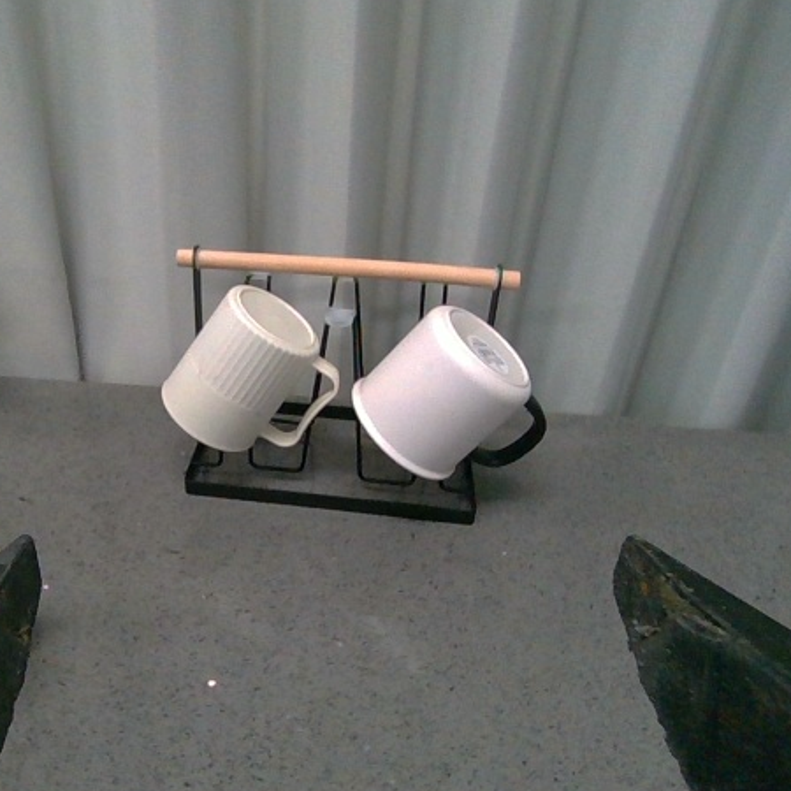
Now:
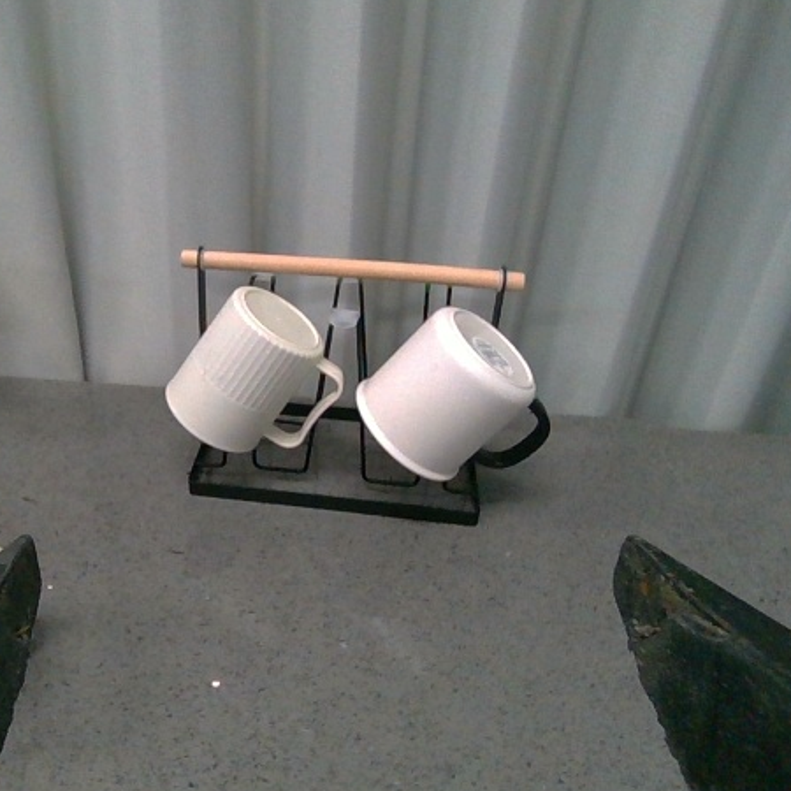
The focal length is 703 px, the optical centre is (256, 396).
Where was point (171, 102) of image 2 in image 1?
[166, 101]
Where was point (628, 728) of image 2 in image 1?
[624, 726]
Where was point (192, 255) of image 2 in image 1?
[187, 255]
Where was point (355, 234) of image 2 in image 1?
[352, 233]
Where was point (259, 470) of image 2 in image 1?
[255, 469]
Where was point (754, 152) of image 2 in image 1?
[750, 149]
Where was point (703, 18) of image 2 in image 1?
[698, 16]
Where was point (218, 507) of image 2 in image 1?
[215, 506]
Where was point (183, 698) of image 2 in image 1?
[179, 698]
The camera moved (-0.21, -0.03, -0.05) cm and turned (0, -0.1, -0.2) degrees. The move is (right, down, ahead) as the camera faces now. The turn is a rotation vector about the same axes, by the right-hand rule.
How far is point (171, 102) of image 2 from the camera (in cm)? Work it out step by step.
In image 1: (166, 101)
Lens distortion: small
Without the rotation = (166, 101) rotated by (0, 0.1, 0.2) degrees = (168, 101)
Parallax in x = 168 - 171 = -3 px, too small to triangulate
Depth by eye ≈ 55.5 cm
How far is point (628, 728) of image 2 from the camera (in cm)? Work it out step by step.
In image 1: (624, 726)
Lens distortion: small
Without the rotation = (624, 726) rotated by (0, 0.1, 0.2) degrees = (624, 728)
Parallax in x = 624 - 628 = -4 px, too small to triangulate
Depth by eye ≈ 38.3 cm
